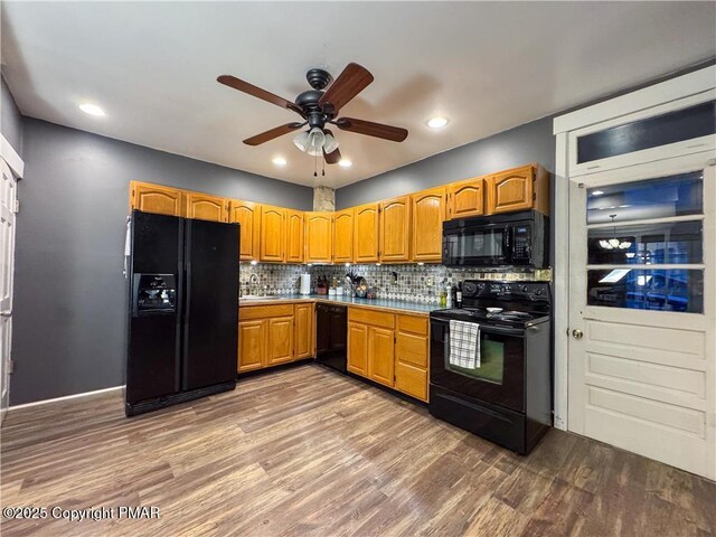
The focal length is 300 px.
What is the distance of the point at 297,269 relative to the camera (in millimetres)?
4793

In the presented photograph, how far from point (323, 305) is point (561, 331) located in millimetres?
2595

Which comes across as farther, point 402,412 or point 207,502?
point 402,412

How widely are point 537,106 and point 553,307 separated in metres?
1.69

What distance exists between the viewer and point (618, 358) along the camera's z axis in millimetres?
2217

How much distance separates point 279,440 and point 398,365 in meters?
1.28

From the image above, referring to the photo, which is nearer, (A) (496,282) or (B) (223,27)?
(B) (223,27)

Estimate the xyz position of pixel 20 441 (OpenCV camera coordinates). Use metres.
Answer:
(-2.48, 1.27, 2.18)

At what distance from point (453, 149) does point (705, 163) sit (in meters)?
1.94

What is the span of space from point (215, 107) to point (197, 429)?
8.80 ft

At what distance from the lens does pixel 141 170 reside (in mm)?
3311

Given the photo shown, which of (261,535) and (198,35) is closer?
(261,535)

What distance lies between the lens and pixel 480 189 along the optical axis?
2.74 meters

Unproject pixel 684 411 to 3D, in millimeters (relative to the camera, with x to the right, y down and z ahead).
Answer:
(2160, 945, 1957)

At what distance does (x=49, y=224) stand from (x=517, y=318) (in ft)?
14.2

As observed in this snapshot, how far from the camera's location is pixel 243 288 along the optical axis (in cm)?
411

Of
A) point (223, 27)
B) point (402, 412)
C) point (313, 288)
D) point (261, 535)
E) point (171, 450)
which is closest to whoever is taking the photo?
point (261, 535)

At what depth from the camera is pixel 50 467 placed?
1.90 metres

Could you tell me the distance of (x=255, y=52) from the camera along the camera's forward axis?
6.23ft

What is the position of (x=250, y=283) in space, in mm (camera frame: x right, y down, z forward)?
(-1530, 214, 4188)

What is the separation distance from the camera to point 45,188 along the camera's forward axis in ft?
9.23

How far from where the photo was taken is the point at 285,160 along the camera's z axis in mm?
3719

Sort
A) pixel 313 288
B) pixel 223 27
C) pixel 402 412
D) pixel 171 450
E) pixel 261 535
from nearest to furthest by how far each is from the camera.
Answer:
pixel 261 535, pixel 223 27, pixel 171 450, pixel 402 412, pixel 313 288
